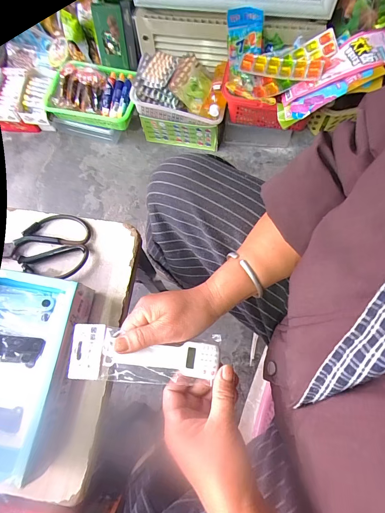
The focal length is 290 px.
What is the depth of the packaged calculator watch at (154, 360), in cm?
30.5
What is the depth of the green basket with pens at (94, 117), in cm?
91.1
